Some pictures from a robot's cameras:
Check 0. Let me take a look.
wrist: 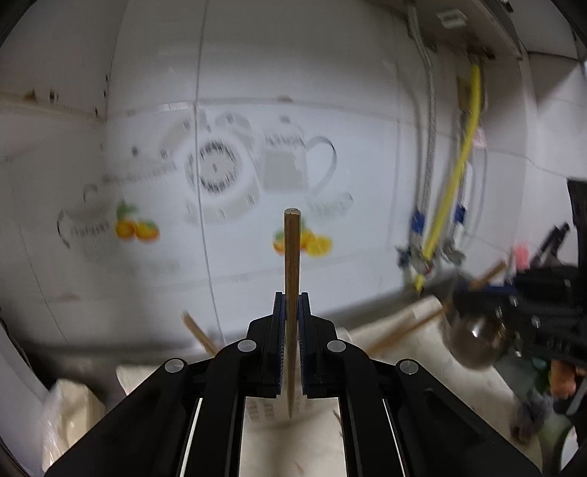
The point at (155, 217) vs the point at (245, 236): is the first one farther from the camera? no
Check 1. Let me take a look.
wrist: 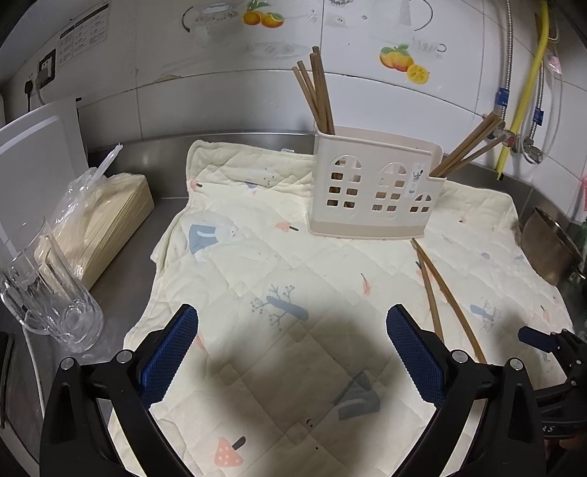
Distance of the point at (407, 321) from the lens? I'd say 0.090m.
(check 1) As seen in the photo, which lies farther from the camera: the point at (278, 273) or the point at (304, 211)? The more distant is the point at (304, 211).
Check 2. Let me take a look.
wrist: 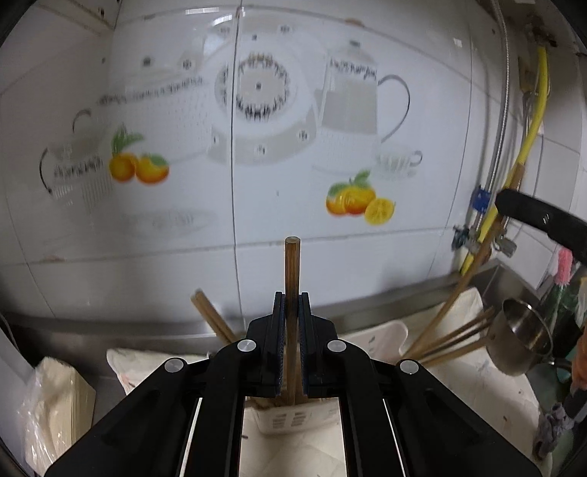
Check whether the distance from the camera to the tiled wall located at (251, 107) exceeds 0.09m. yes
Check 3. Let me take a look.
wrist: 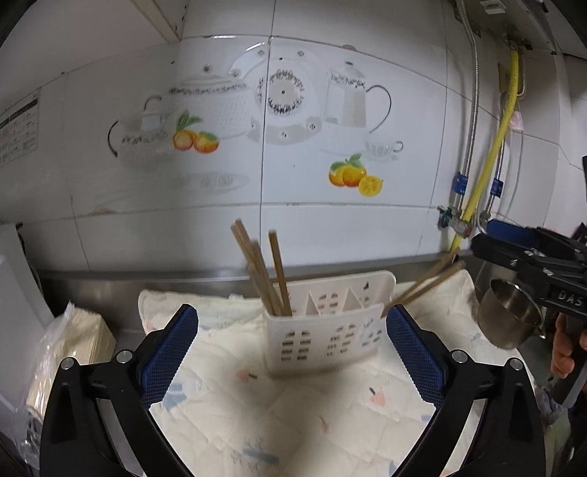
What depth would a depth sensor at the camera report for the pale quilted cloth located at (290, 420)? I'd estimate 0.248m.
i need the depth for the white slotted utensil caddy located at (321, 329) 0.269m from the camera.
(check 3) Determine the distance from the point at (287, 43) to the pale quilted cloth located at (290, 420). I'd say 0.515m.
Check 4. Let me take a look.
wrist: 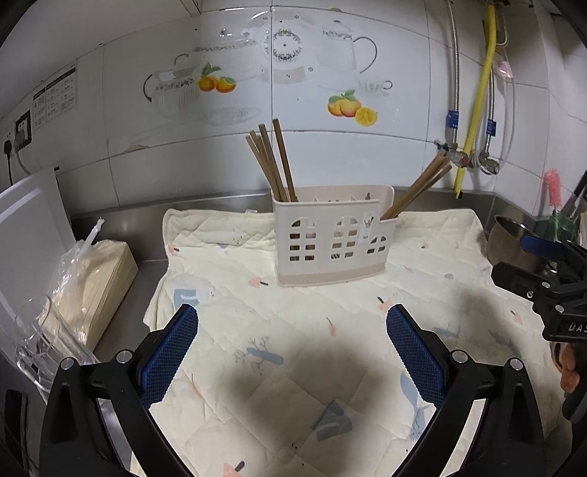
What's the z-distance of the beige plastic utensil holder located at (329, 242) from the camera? Close to 0.335m.
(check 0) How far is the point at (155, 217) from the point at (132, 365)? Approximately 0.256m.
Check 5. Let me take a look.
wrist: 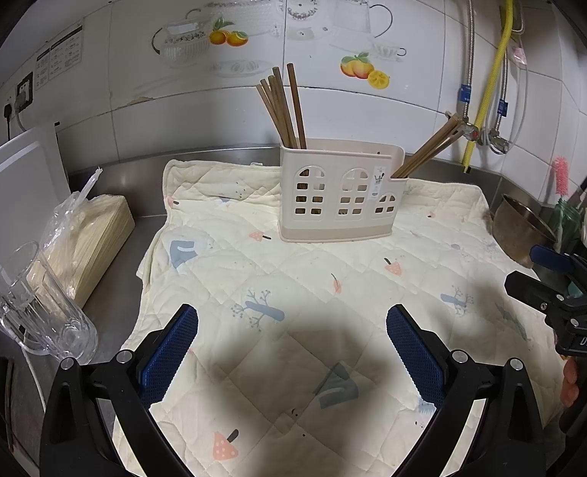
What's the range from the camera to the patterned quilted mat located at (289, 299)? Roughly 0.268m.
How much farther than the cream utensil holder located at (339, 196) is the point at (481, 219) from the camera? Close to 0.142m.
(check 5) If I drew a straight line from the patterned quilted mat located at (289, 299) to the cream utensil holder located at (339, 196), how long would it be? Best guess: 0.153m.
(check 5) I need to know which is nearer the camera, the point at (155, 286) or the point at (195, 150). the point at (155, 286)
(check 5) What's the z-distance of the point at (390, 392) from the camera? 0.175m.
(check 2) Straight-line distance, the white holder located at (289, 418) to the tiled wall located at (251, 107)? Around 0.311m, point to point.
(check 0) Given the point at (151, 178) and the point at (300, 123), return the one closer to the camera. Closer: the point at (151, 178)
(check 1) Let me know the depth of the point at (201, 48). It's roughly 0.270m from the lens.
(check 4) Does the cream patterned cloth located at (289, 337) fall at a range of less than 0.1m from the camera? no
